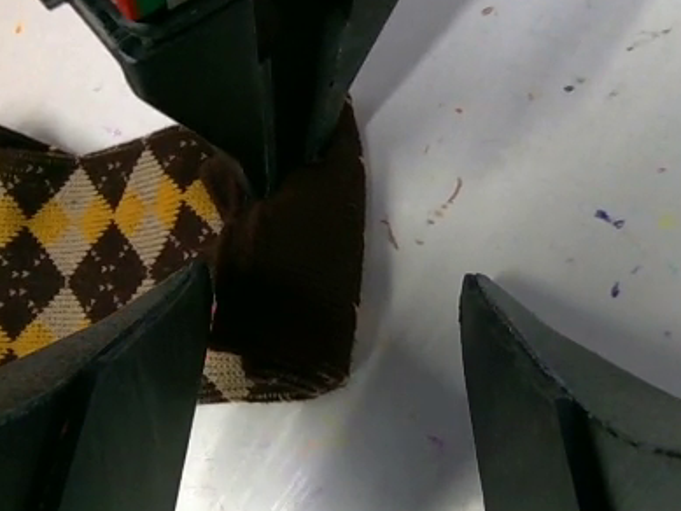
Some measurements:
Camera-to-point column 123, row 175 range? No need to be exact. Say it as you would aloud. twenty centimetres
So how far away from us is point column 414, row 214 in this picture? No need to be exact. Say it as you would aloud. seventeen centimetres
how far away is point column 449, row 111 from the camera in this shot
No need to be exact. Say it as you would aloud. seventeen centimetres
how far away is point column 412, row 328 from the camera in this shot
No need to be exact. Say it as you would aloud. sixteen centimetres
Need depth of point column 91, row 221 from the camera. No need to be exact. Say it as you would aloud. twenty centimetres
